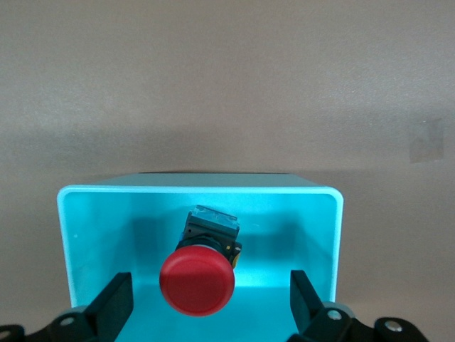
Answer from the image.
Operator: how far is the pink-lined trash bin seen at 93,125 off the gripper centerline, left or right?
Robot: I can't tell, because I don't see any pink-lined trash bin.
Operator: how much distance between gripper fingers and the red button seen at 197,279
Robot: approx 0.031 meters
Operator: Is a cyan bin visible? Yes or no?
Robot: Yes
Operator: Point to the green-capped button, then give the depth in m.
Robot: The camera can't see the green-capped button from here.
